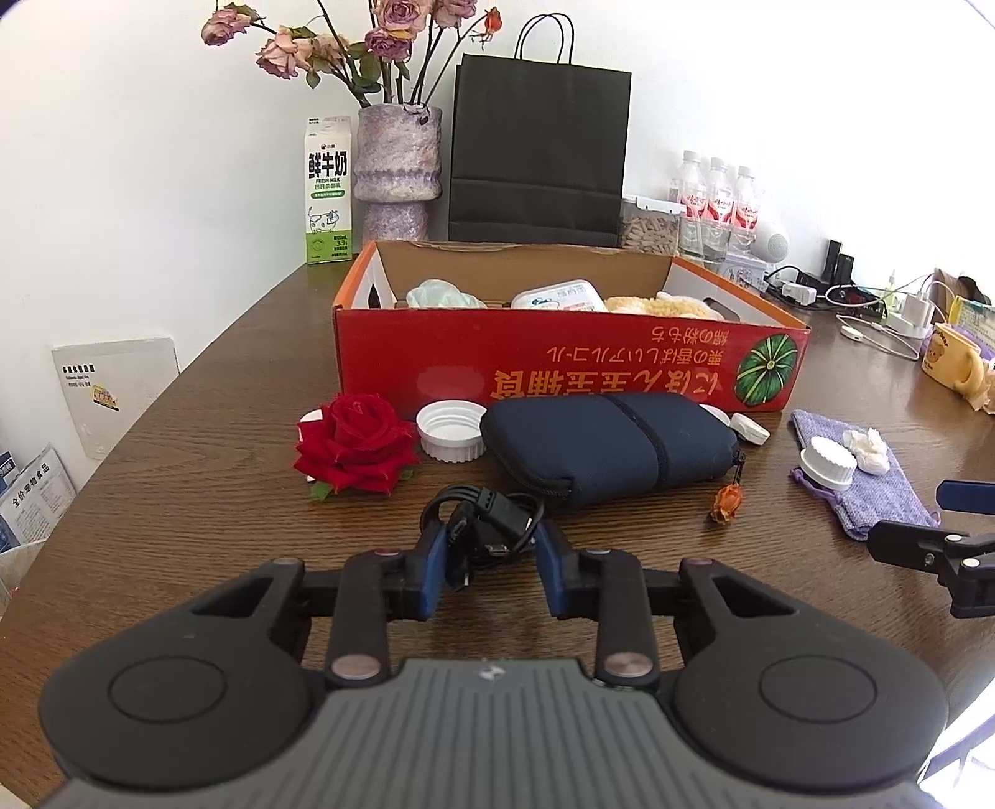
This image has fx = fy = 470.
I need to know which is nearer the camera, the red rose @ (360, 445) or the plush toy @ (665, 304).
It looks like the red rose is nearer.
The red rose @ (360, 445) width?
Somewhere near 2.2 in.
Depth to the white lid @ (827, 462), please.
8.9 in, roughly.
